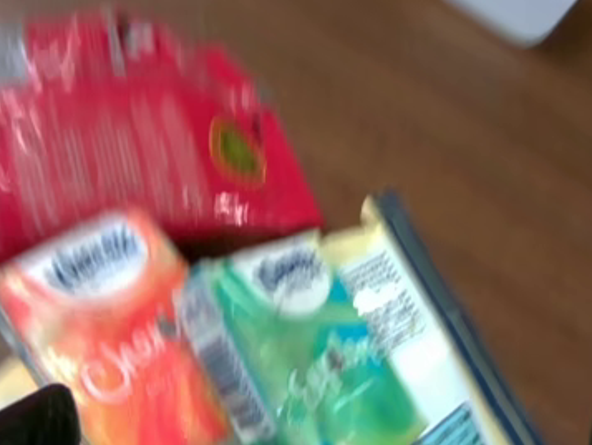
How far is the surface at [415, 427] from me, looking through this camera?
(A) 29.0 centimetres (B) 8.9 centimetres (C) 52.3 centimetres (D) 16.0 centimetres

D

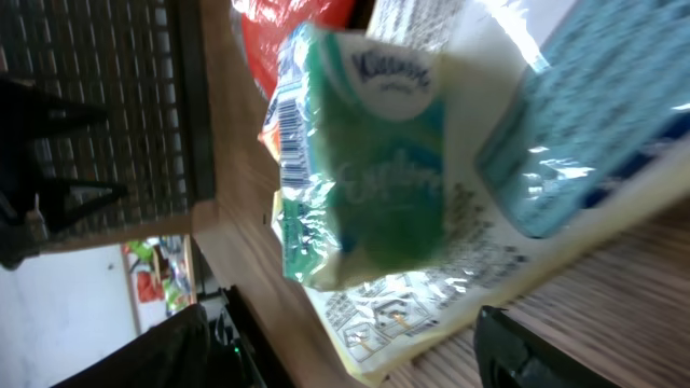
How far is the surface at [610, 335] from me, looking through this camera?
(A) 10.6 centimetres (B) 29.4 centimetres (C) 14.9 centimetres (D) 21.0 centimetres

A

